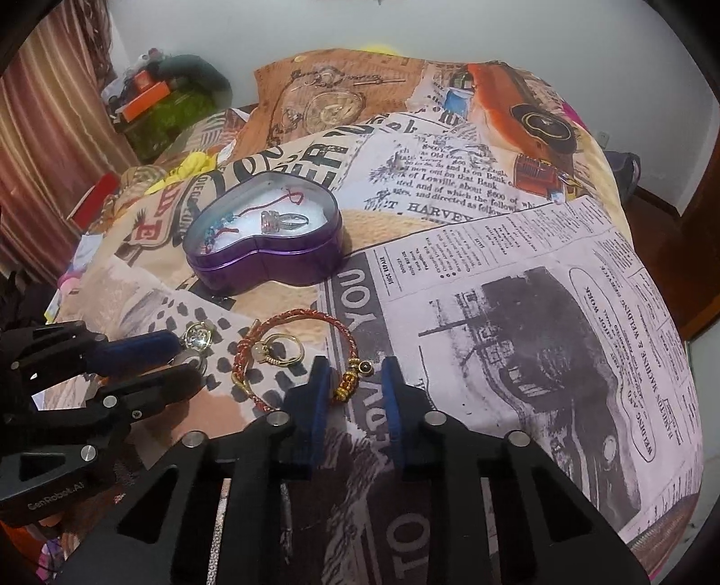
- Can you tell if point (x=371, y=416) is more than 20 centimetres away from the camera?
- Nope
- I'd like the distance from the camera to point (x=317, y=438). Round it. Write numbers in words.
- Seven centimetres
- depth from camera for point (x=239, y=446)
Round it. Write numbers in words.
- Seven centimetres
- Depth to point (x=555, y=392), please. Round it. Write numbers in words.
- Ten centimetres
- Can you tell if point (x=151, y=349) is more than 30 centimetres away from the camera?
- Nope
